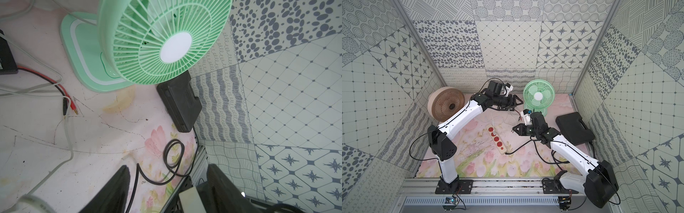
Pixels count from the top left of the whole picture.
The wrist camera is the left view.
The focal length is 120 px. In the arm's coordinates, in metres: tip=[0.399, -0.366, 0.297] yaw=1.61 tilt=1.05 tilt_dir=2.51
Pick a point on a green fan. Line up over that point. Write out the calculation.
Green fan: pixel (157, 40)
Where the gripper would land: (79, 151)
Error right in the picture ≈ 0.015 m
Error up in the picture ≈ 0.151 m
Picture right, in the arm's axes = (cos(yaw), sin(yaw)) = (cos(1.61), sin(1.61)) = (-0.039, 0.999)
Picture up, in the arm's axes = (-sin(yaw), cos(yaw)) = (-0.999, -0.039)
Move = error right × picture right + error up × picture up = 0.015 × (-0.039, 0.999) + 0.151 × (-0.999, -0.039) = (-0.151, 0.009) m
New position = tip + move = (0.399, -0.366) + (-0.151, 0.009) = (0.248, -0.357) m
Distance to move = √((-0.151)² + 0.009²) = 0.151 m
Lined up before the move (within 0.02 m)? 0.151 ≥ 0.02, so no
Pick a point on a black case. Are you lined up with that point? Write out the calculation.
Black case: pixel (180, 105)
Where the gripper would land: (79, 151)
Error right in the picture ≈ 0.302 m
Error up in the picture ≈ 0.152 m
Picture right, in the arm's axes = (cos(yaw), sin(yaw)) = (cos(1.61), sin(1.61)) = (-0.039, 0.999)
Picture up, in the arm's axes = (-sin(yaw), cos(yaw)) = (-0.999, -0.039)
Move = error right × picture right + error up × picture up = 0.302 × (-0.039, 0.999) + 0.152 × (-0.999, -0.039) = (-0.164, 0.296) m
New position = tip + move = (0.399, -0.366) + (-0.164, 0.296) = (0.235, -0.070) m
Distance to move = √((-0.164)² + 0.296²) = 0.338 m
Lined up (within 0.02 m)? 0.338 ≥ 0.02, so no
